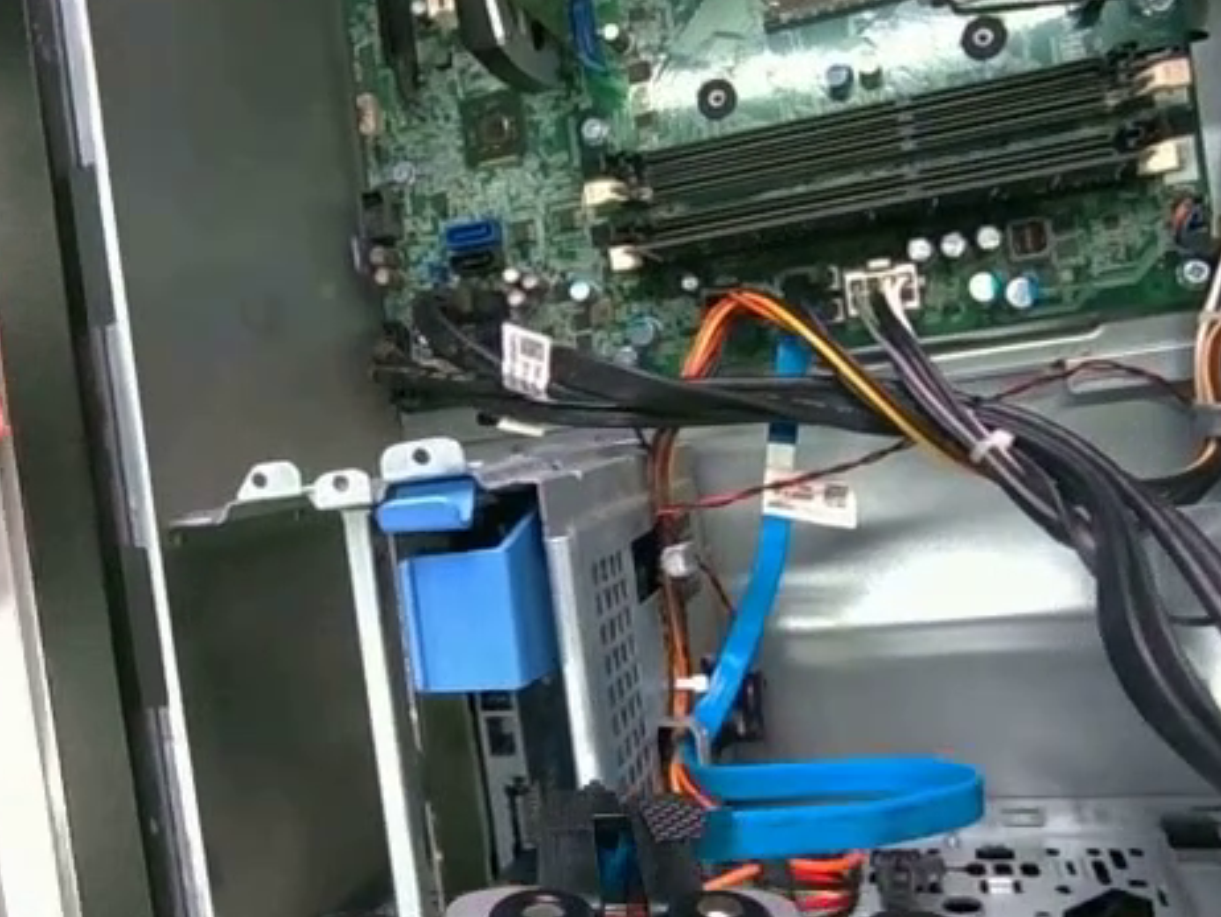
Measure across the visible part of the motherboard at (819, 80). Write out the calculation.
Physical span ≈ 24.5 cm
Opposite edges: (355, 80), (1190, 80)
Span in pixels = 1190 − 355 = 835 px
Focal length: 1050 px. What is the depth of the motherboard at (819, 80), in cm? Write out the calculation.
Depth = focal length × physical span ÷ span in pixels = 1050 × 24.5 ÷ 835 = 30.8 cm
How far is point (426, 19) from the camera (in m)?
0.34
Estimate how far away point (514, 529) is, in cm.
20.0
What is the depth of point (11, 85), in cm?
20.4
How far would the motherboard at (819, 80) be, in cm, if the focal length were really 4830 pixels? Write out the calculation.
Depth = focal length × physical span ÷ span in pixels = 4830 × 24.5 ÷ 835 = 141.7 cm
